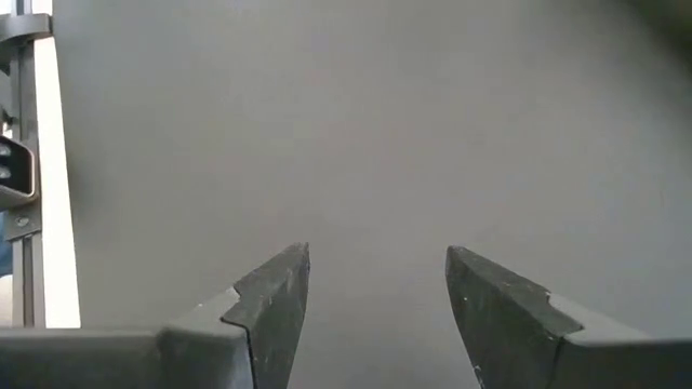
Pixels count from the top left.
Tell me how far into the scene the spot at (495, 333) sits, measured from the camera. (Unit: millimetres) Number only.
76
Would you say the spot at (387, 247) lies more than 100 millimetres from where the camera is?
yes
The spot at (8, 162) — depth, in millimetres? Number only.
228
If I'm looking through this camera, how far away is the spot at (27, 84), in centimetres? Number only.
28.9
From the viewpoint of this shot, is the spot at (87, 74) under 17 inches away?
yes
